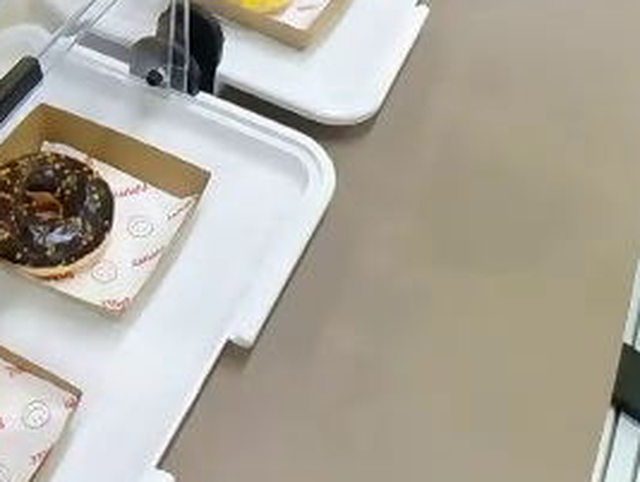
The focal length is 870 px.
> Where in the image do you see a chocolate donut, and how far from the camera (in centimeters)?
x=41, y=209, 55.4 cm
